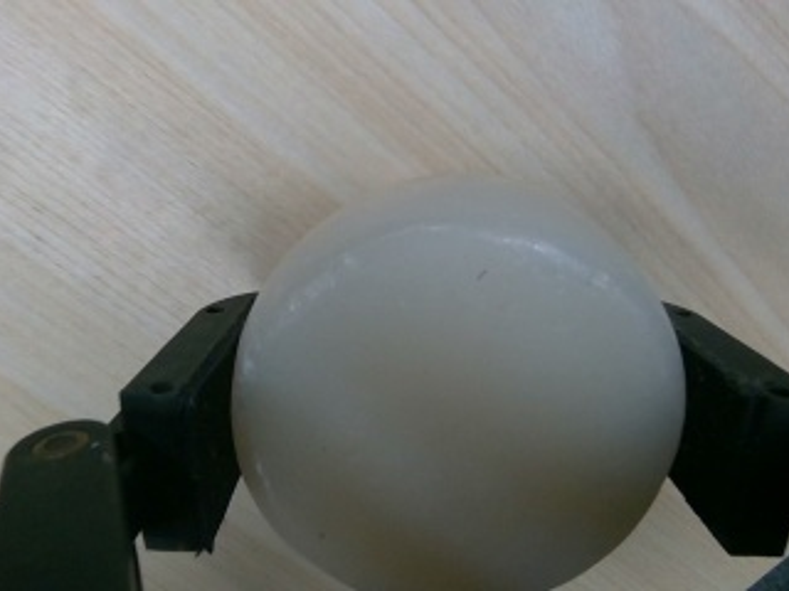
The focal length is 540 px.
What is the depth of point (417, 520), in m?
0.076
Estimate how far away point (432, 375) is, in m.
0.070
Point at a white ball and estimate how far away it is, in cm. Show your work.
Pixel: (457, 405)
Edge pixels: (235, 385), (681, 385)
Span in the image = 681 - 235 = 446 px
Physical span ≈ 6.2 cm
Distance = focal length * physical span / span in the image = 540 * 6.2 / 446 = 7.5 cm
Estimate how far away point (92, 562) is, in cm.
4.8
